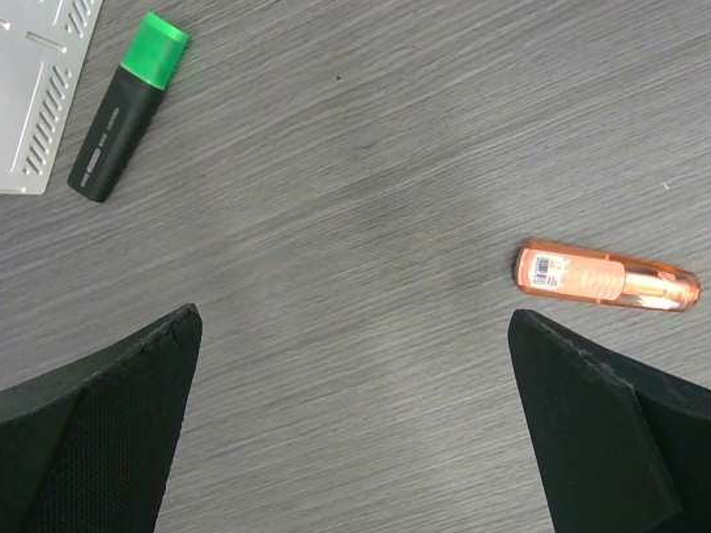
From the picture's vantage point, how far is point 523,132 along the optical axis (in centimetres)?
25.2

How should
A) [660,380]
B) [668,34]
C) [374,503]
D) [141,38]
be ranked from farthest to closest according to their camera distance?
1. [374,503]
2. [141,38]
3. [668,34]
4. [660,380]

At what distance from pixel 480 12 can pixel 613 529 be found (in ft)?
0.777

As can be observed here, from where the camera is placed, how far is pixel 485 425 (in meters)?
0.270

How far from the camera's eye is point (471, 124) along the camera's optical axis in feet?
0.840

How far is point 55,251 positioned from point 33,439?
10.52 inches

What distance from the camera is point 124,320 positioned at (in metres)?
0.302

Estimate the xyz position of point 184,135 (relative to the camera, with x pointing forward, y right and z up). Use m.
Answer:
(0.283, -0.094, 0.073)

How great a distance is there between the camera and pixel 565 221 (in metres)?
0.253

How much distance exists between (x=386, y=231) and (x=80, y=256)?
7.09 inches

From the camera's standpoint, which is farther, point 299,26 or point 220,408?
point 220,408

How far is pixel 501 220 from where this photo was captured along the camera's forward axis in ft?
0.848

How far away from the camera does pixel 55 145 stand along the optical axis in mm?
295

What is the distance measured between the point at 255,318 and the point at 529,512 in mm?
180

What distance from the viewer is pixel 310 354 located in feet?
0.931

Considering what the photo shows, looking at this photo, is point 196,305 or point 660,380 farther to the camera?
point 196,305

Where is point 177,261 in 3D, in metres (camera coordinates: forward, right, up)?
(0.292, -0.100, 0.003)

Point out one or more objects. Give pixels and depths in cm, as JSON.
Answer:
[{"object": "green-capped black marker", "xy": [128, 126], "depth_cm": 27.5}, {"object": "orange marker", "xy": [605, 278], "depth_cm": 23.9}]
